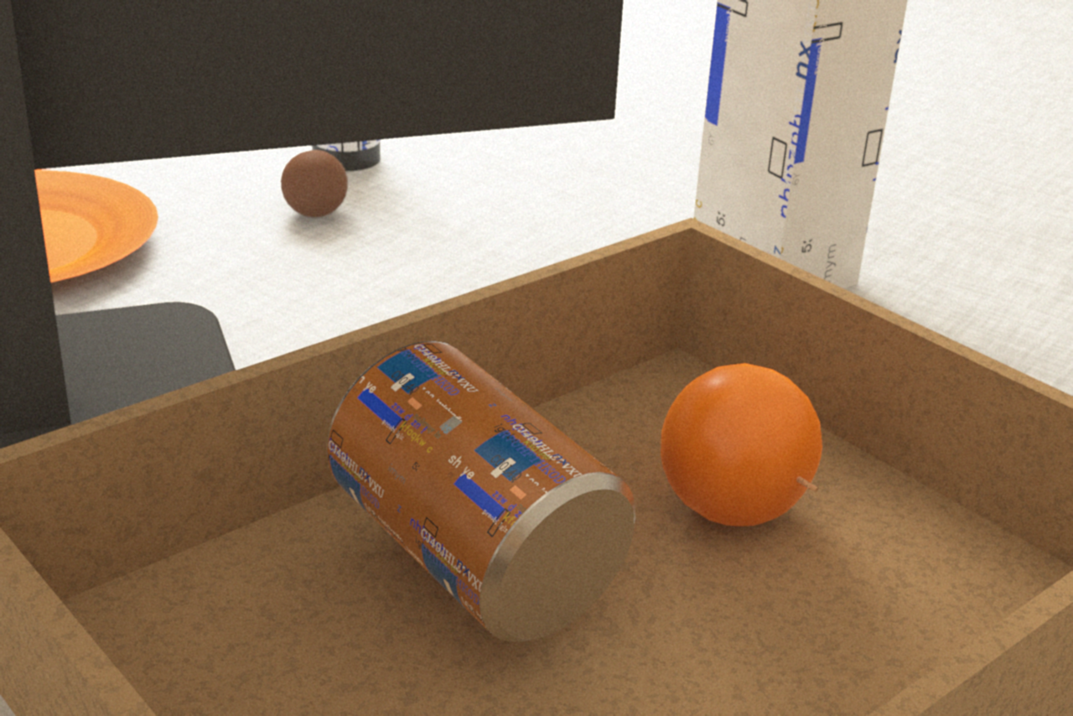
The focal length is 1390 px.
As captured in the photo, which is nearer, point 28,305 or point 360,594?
point 360,594

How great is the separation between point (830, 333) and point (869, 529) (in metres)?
0.102

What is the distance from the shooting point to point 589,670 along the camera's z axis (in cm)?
53.7

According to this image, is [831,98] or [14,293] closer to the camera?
[14,293]

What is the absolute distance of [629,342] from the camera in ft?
2.402

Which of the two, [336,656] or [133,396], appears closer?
[336,656]

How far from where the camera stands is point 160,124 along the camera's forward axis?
0.630 meters

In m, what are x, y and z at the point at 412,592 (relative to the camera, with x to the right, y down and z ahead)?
(-0.051, 0.096, 0.573)

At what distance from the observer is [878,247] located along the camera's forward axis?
89.5 centimetres

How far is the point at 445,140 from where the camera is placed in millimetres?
1026

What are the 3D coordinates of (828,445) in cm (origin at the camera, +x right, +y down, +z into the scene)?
(14.3, 4.3, 68.3)

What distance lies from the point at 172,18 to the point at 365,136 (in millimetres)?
105

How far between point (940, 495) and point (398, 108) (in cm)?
31.4

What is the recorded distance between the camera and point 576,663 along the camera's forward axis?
540mm

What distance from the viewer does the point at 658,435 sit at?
0.684 m

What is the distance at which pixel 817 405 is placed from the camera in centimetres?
69.5

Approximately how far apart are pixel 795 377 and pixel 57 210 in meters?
0.479
